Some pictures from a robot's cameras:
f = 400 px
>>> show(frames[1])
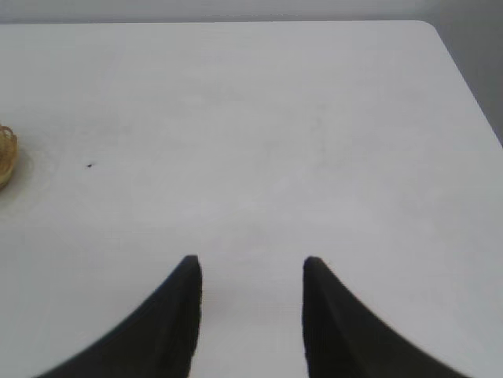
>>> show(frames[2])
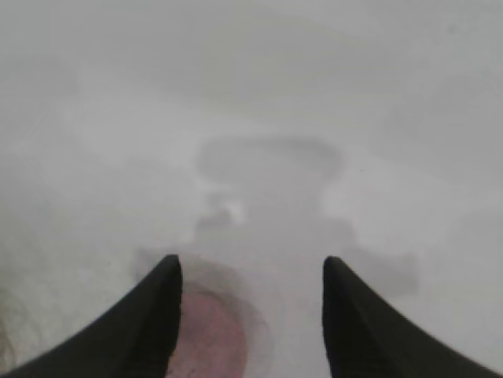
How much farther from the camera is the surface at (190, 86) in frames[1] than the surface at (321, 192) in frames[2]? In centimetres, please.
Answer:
27.7 cm.
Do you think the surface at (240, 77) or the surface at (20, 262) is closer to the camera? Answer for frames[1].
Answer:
The surface at (20, 262).
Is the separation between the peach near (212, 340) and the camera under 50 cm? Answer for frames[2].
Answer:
Yes.
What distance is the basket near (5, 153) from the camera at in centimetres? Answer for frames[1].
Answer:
About 42.0 cm.
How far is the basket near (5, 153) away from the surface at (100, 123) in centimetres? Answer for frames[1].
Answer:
About 10.7 cm.
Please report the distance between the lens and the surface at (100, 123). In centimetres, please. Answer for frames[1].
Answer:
About 48.9 cm.
